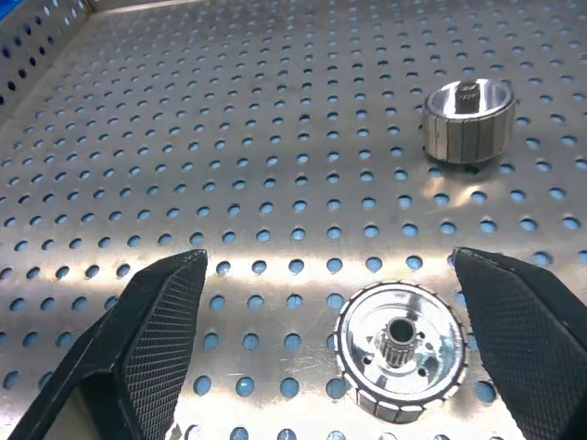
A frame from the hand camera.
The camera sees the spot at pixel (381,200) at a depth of 0.168 m.
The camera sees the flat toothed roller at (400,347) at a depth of 0.104 m.
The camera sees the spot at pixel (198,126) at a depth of 0.221 m.
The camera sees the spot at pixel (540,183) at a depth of 0.160 m.
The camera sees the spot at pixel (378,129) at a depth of 0.196 m.
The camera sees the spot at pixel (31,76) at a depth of 0.277 m.
